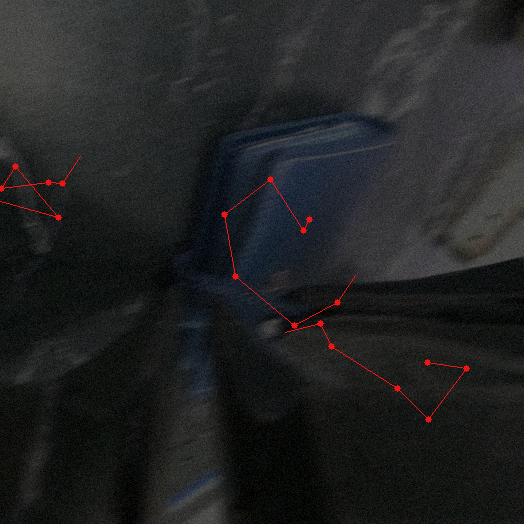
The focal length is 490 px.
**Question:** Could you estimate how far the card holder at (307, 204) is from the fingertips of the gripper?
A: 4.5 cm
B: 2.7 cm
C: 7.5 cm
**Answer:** A

